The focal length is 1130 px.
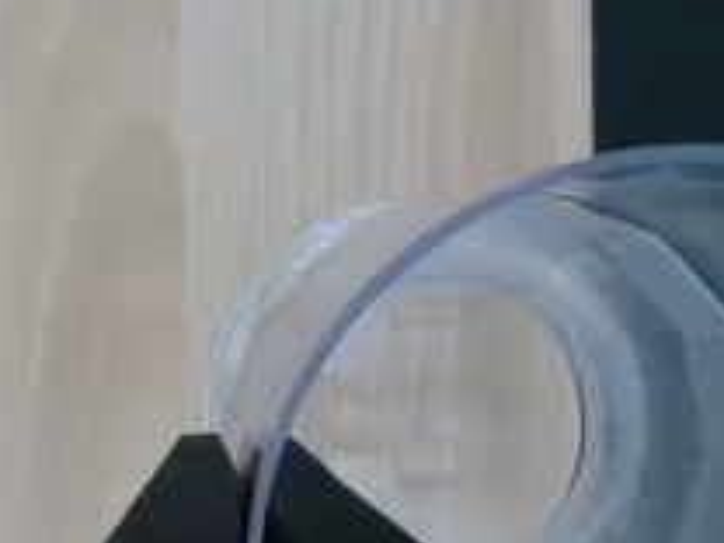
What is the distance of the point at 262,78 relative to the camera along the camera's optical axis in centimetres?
26.3

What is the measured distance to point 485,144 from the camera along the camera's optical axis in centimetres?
27.2

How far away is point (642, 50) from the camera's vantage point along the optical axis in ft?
1.00

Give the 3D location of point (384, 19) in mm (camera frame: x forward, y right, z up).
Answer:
(267, 4, 58)

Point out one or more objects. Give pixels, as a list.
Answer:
- tiny clear glass cup [683,464]

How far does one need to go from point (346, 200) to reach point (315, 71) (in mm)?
31

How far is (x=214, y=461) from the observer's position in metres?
0.10

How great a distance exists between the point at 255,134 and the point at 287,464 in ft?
0.57

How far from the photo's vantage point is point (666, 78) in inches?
12.03

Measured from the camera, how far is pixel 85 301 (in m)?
0.26

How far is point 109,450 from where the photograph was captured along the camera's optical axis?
258 millimetres

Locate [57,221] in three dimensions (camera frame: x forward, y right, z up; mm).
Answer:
(256, -71, 12)

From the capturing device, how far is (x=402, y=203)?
27.0 centimetres

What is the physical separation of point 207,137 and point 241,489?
17.8 cm
